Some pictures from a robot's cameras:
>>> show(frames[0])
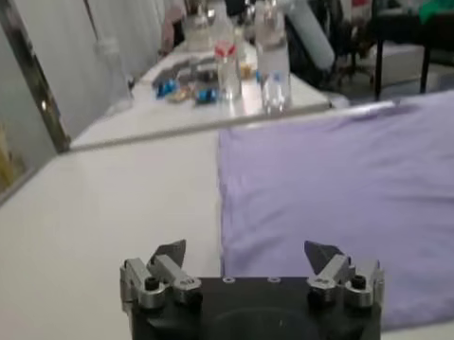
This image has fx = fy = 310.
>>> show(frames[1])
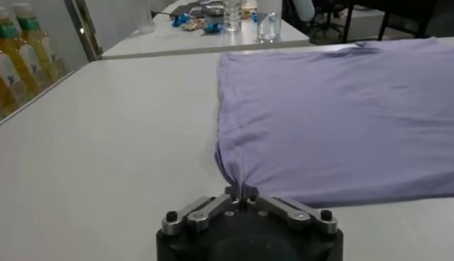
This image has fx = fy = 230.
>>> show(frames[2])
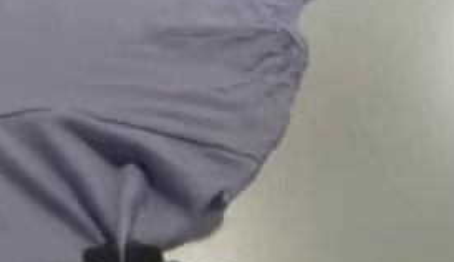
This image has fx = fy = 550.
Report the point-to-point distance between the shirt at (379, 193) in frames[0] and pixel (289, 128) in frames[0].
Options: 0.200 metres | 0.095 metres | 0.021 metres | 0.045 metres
0.200 metres
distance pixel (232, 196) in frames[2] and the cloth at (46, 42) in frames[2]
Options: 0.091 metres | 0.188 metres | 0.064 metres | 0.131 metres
0.188 metres
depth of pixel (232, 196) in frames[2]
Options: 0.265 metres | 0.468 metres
0.265 metres
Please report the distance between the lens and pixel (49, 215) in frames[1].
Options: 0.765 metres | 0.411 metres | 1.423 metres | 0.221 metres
0.221 metres
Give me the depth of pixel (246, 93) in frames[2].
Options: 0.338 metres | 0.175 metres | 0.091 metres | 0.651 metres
0.338 metres
